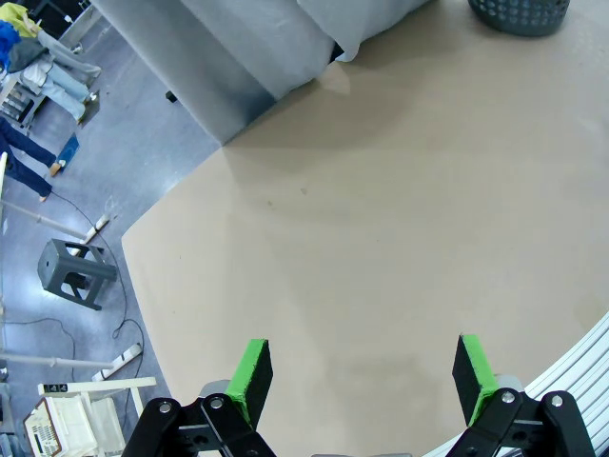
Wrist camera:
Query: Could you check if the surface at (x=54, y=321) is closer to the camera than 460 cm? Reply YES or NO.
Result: YES.
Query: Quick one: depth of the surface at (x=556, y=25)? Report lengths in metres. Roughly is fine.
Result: Measured from the camera, the surface at (x=556, y=25) is 0.40 m away.
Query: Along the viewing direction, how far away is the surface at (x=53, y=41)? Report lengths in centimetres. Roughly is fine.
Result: The surface at (x=53, y=41) appears at a camera distance of 227 cm.
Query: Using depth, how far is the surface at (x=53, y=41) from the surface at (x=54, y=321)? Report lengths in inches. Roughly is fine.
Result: The estimated distance from the surface at (x=54, y=321) to the surface at (x=53, y=41) is 100 in.
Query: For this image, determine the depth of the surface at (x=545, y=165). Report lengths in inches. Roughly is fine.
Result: Relative to the camera, the surface at (x=545, y=165) sits at a depth of 15 in.
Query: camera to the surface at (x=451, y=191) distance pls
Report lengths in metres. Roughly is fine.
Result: The distance between the lens and the surface at (x=451, y=191) is 0.43 m.
